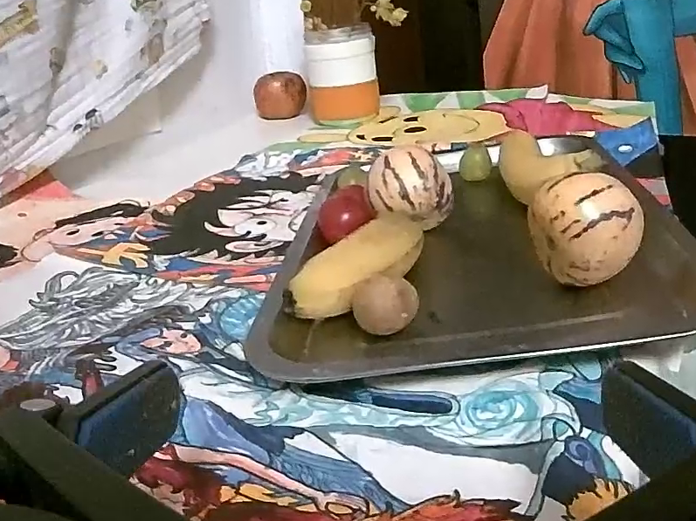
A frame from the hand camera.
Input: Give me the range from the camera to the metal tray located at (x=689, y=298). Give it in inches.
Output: The metal tray located at (x=689, y=298) sits about 10 in away.
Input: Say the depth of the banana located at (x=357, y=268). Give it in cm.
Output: Roughly 29 cm.
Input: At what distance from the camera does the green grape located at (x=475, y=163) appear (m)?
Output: Estimated at 0.46 m.
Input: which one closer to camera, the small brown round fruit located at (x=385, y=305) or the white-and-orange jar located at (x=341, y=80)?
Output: That would be the small brown round fruit.
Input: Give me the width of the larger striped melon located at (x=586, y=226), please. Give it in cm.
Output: Maybe 5 cm.
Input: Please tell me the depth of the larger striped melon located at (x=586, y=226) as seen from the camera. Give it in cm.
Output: Estimated at 27 cm.
